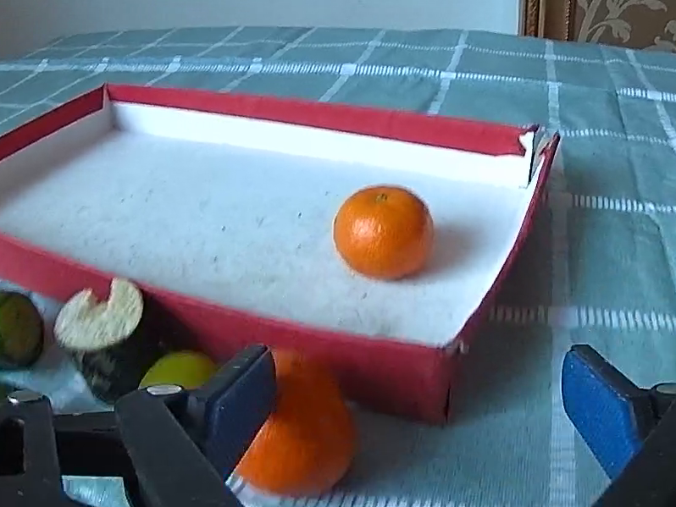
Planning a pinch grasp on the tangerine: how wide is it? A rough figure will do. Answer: ~44 mm
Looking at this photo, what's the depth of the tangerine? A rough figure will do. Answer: ~264 mm
